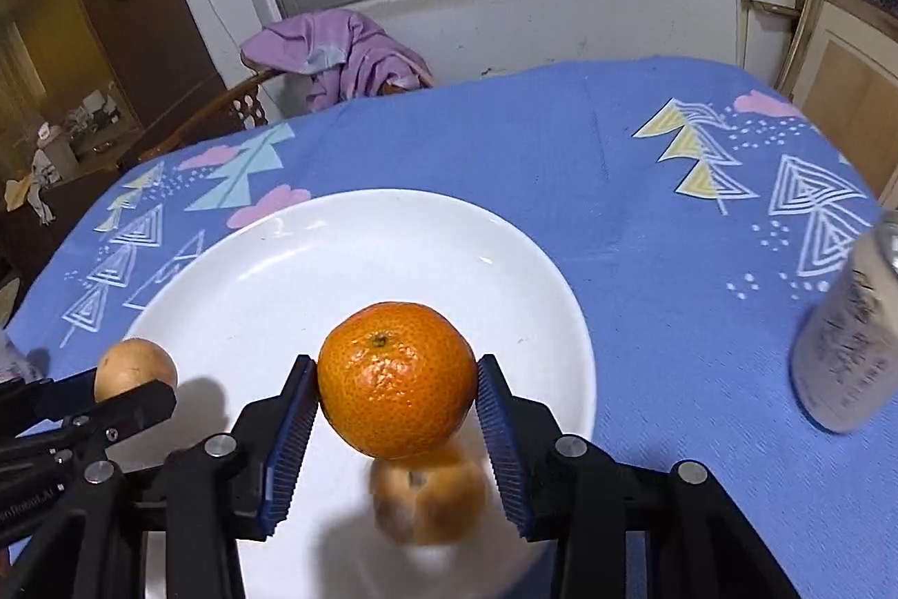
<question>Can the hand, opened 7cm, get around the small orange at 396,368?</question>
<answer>Yes</answer>
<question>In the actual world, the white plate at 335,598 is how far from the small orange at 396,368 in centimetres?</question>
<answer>10.9</answer>
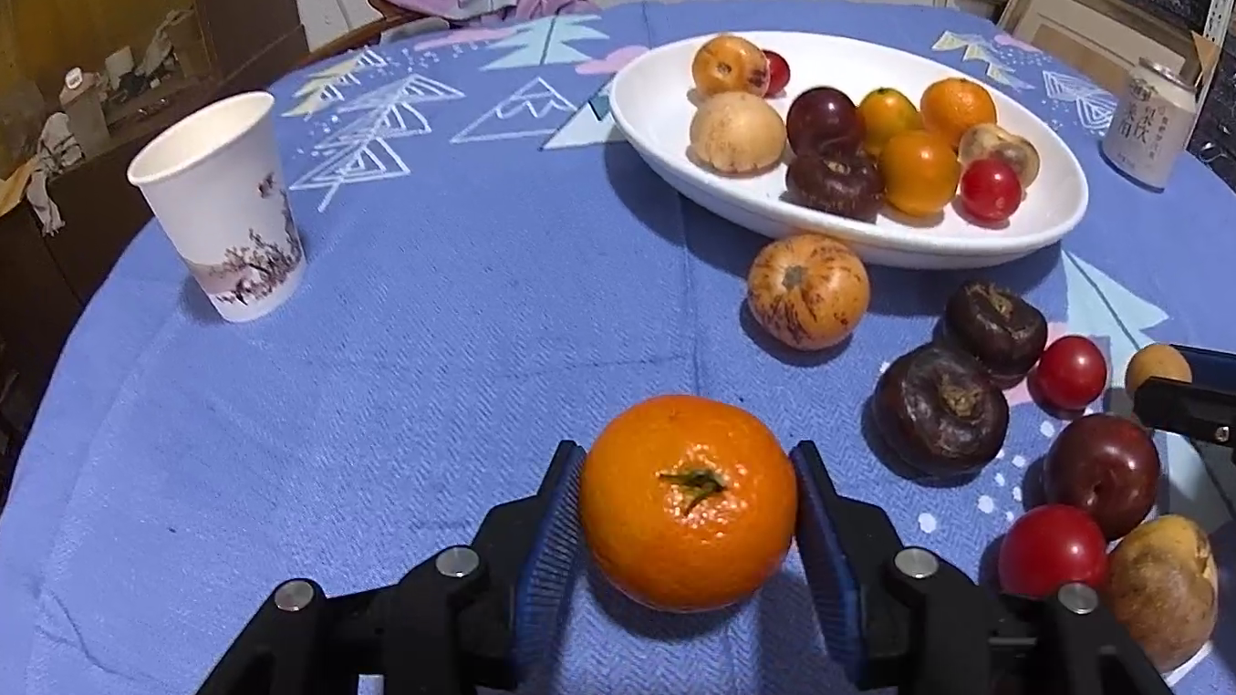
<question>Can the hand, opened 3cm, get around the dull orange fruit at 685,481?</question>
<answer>No</answer>
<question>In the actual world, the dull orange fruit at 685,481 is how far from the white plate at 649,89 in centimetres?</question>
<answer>25.2</answer>
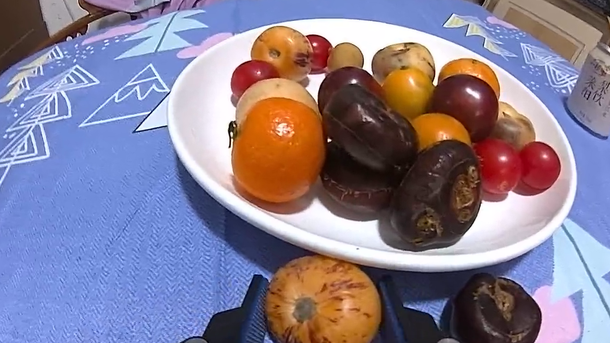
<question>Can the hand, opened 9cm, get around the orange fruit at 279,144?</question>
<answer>Yes</answer>
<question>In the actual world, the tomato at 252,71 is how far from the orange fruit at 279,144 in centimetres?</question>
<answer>9.3</answer>
